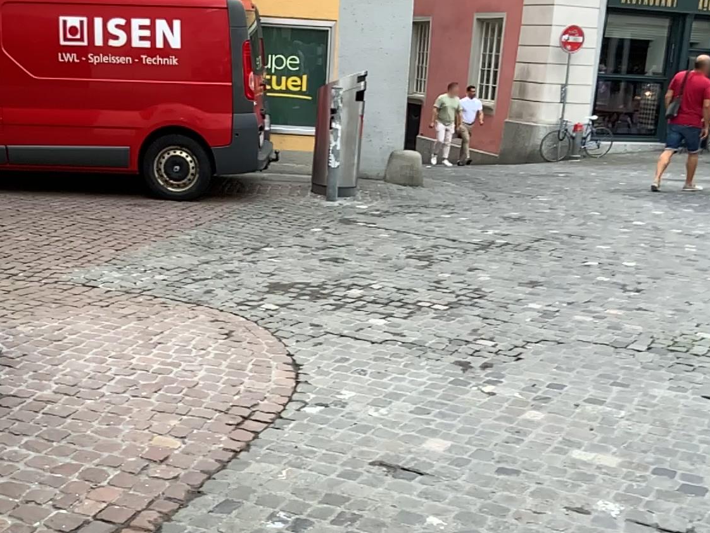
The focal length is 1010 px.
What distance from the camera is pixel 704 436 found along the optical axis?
405 centimetres

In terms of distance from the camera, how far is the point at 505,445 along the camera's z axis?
3.89 m

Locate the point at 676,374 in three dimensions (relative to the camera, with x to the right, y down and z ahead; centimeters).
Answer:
(154, 52, 485)

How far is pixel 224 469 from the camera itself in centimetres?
360

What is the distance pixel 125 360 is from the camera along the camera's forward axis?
465 centimetres

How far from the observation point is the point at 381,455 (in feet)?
12.4

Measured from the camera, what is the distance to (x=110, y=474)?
3.49 m

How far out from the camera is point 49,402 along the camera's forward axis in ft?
13.3

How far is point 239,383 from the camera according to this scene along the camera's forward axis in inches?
177

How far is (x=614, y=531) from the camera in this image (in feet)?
10.4
